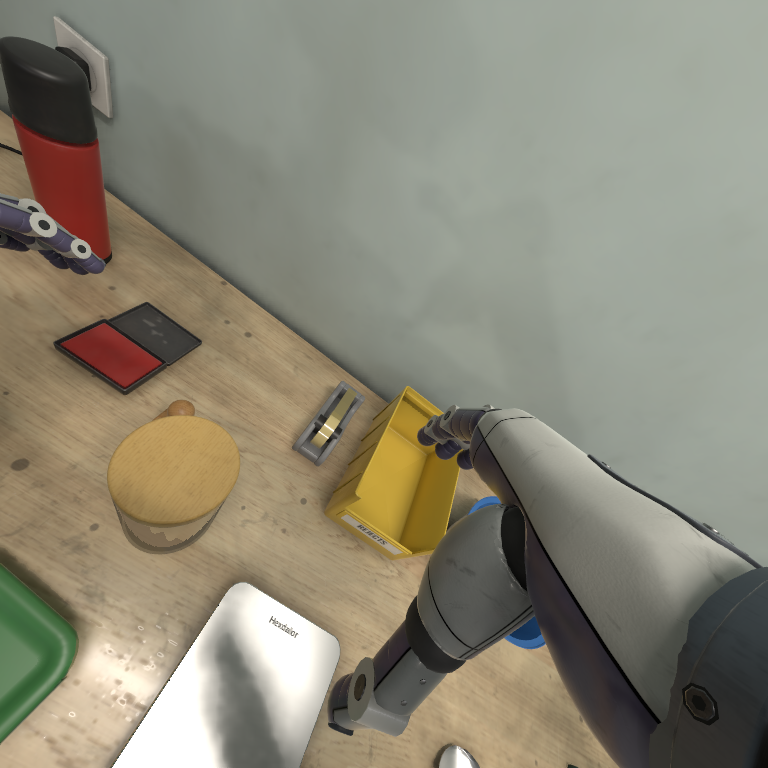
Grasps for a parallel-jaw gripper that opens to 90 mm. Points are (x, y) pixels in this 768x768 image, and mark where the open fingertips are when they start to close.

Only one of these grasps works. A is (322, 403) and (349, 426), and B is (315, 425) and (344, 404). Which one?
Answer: A

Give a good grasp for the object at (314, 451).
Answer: [[314, 410], [345, 434]]

